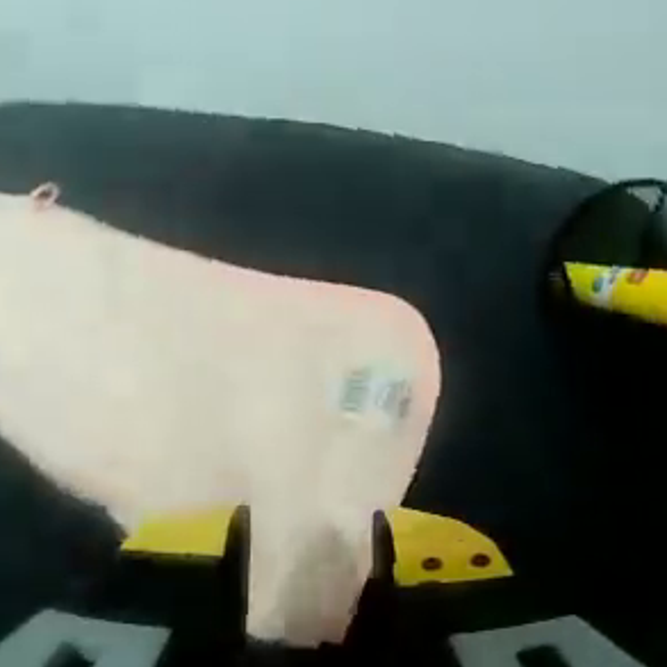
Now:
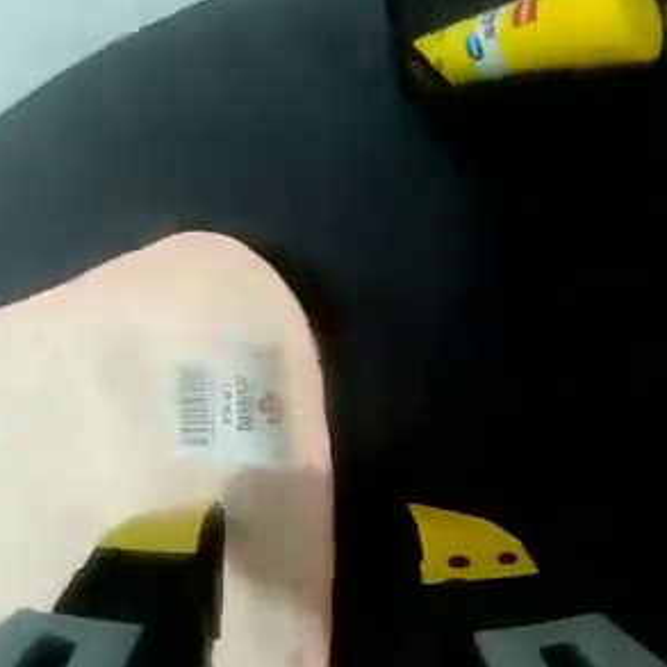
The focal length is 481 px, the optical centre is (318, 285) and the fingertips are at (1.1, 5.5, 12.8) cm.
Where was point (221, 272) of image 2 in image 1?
[400, 329]
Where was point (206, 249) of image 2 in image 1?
[393, 309]
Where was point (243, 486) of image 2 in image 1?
[372, 440]
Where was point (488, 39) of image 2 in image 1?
[608, 283]
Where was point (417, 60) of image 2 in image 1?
[561, 273]
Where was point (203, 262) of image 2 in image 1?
[389, 318]
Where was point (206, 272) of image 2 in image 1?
[389, 324]
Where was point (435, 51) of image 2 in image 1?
[574, 274]
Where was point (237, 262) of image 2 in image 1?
[413, 327]
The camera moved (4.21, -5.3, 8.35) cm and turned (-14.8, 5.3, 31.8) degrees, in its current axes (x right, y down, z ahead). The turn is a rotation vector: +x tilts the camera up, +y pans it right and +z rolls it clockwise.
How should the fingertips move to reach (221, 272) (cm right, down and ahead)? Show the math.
Match in image 1: (400, 329)
Lens distortion: small
Without the rotation = (400, 329) rotated by (14.8, -5.3, -31.8) degrees = (335, 172)
Parallax in x = 335 - 221 = 114 px
Pixels from centre = 335 - 318 = 17 px
Depth = (focal length × move right - pixels from centre × move ahead) / parallax = (481 × 4.21 - 17 × 8.35) / 114 = (2025.01 - 141.95) / 114 = 1883.06 / 114 = 16.5 cm
Right of the camera = (x - centre x) × depth / focal length = (221 - 318) × 16.5 / 481 = -3.3 cm
Down from the camera = (y - centre y) × depth / focal length = (272 - 285) × 16.5 / 481 = -0.4 cm
From the fingertips = (right, down, depth) - fingertips = (-3.3, -0.4, 16.5) - (1.1, 5.5, 12.8) = (-4.4, -5.9, 3.7) cm
Between the fingers? no
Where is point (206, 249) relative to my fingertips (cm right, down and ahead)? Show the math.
Match in image 1: (393, 309)
Lens distortion: small
Without the rotation = (393, 309) rotated by (14.8, -5.3, -31.8) degrees = (319, 158)
Parallax in x = 319 - 206 = 113 px
Pixels from centre = 319 - 318 = 1 px
Depth = (focal length × move right - pixels from centre × move ahead) / parallax = (481 × 4.21 - 1 × 8.35) / 113 = (2025.01 - 8.35) / 113 = 2016.66 / 113 = 17.8 cm
Right of the camera = (x - centre x) × depth / focal length = (206 - 318) × 17.8 / 481 = -4.1 cm
Down from the camera = (y - centre y) × depth / focal length = (249 - 285) × 17.8 / 481 = -1.3 cm
From the fingertips = (right, down, depth) - fingertips = (-4.1, -1.3, 17.8) - (1.1, 5.5, 12.8) = (-5.2, -6.8, 5.0) cm
Between the fingers? no
